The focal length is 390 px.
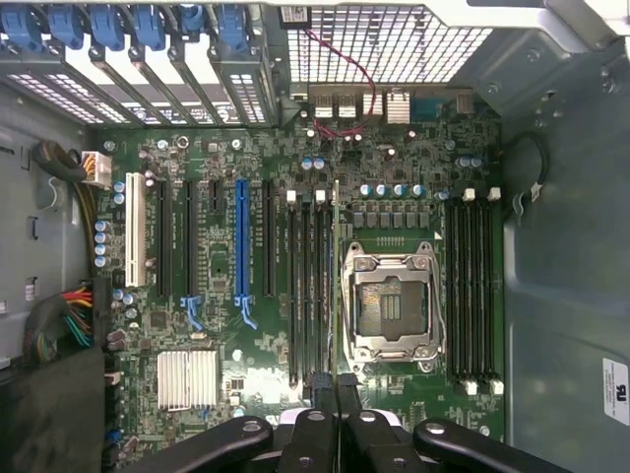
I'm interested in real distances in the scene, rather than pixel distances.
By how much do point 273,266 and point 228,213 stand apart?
0.055m

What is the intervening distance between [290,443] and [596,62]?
0.715 ft

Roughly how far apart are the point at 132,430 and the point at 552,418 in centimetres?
30.6

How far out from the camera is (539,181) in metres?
0.263

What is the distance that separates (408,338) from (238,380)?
0.137 meters

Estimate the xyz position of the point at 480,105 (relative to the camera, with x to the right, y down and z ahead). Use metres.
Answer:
(0.136, -0.110, 0.314)

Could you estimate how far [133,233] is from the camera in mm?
293

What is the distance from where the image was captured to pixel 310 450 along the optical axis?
8.3cm

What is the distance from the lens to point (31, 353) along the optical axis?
0.758ft

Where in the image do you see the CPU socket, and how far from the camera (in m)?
[391,302], 0.306 m

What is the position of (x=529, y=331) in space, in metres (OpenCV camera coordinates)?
(0.157, 0.066, 0.280)

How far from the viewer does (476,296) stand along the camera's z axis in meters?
0.307

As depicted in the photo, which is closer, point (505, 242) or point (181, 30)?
point (181, 30)

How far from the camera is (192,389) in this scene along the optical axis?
0.295m

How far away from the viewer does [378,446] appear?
84 mm

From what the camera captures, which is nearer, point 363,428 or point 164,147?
point 363,428

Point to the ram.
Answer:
[337, 275]

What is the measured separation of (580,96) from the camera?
0.709 feet

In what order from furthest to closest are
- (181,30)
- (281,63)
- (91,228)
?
(91,228) > (281,63) > (181,30)
